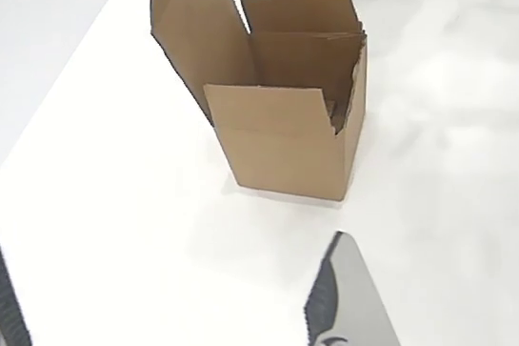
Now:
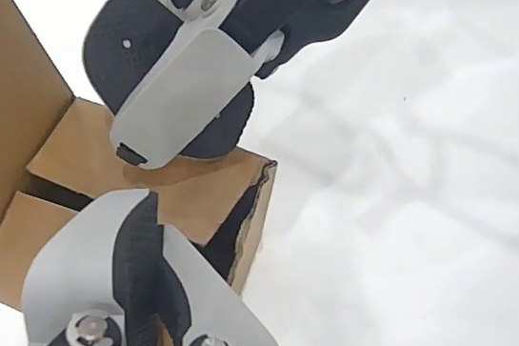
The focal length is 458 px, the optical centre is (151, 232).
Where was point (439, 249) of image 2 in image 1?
[484, 105]
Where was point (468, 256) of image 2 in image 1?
[504, 107]
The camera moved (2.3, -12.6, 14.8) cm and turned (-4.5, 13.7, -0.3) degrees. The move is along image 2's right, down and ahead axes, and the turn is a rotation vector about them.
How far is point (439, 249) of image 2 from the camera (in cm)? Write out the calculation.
In image 1: (484, 105)
Lens distortion: too large to triangulate
Depth ≈ 21.5 cm
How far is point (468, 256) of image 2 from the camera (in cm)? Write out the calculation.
In image 1: (504, 107)
Lens distortion: too large to triangulate
Depth ≈ 21.2 cm
